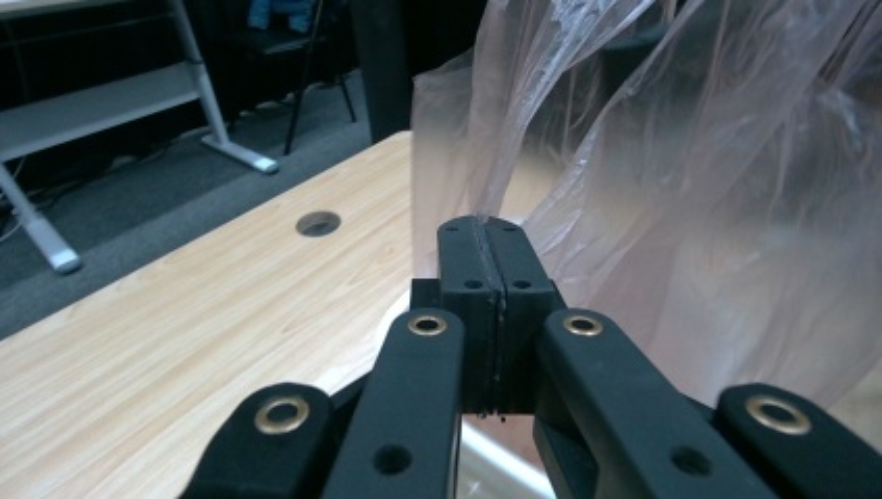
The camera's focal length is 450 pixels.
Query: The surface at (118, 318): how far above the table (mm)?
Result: 0 millimetres
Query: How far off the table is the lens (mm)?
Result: 296 millimetres
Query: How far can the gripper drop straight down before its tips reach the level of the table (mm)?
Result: 224 millimetres
